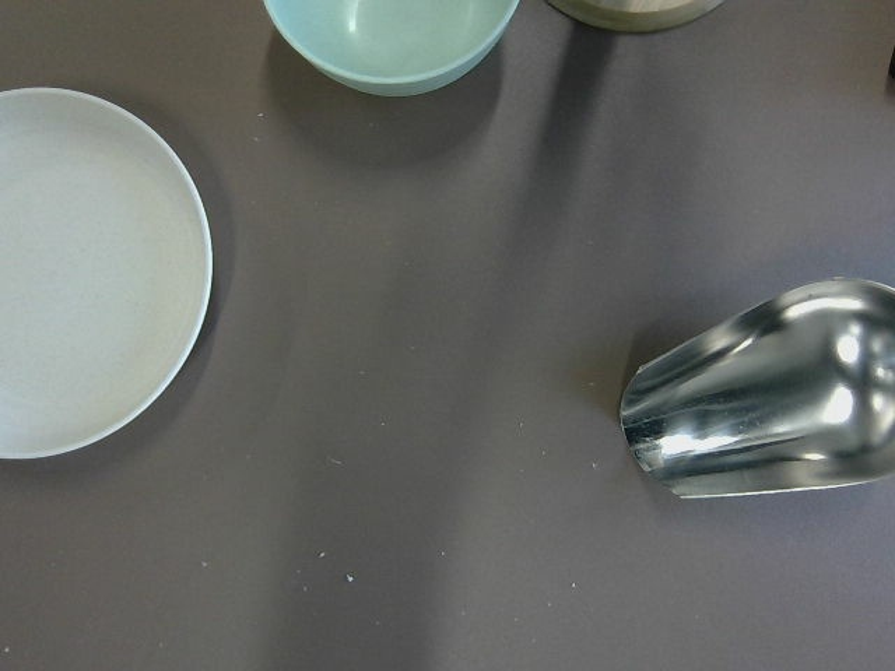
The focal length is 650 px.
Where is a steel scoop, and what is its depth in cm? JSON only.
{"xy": [761, 392], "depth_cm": 33.0}
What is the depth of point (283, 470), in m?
0.354
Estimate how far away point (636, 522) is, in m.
0.344
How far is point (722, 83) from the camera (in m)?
0.363
